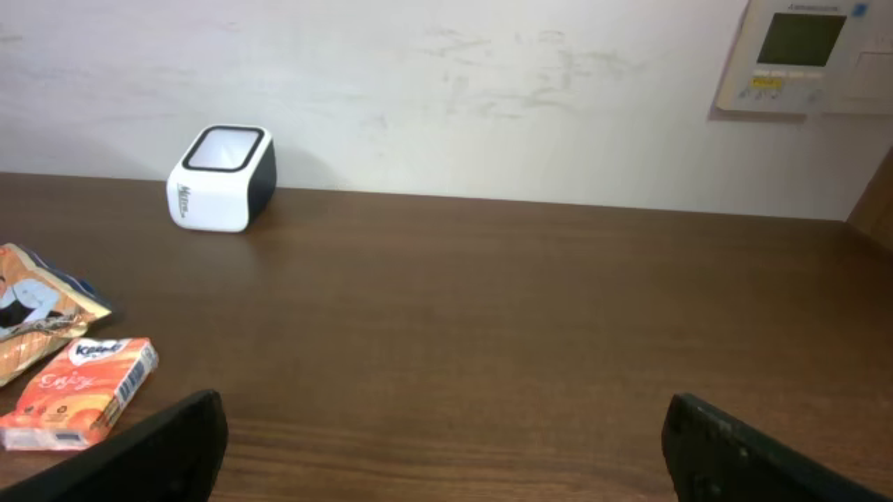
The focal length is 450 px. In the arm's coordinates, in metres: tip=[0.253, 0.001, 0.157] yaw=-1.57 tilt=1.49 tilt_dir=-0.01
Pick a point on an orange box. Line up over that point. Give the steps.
Orange box: at (78, 392)
Where the gripper would land: below the image
Offset right in the image ≈ -0.212 m
Offset up in the image ≈ 0.125 m
Image right, in the arm's axes = (cos(yaw), sin(yaw)) = (cos(-1.57), sin(-1.57)) = (0.001, -1.000)
Image up, in the arm's axes = (-sin(yaw), cos(yaw)) = (1.000, 0.001)
Move = offset right * image right + offset up * image up = -0.212 * (0.001, -1.000) + 0.125 * (1.000, 0.001) = (0.125, 0.212) m
Goal = tip + move = (0.253, 0.001) + (0.125, 0.212) = (0.378, 0.213) m
Length of the move = sqrt(0.125^2 + 0.212^2) = 0.246 m
Lined up before moving (within 0.02 m)? 0.246 >= 0.02, so no
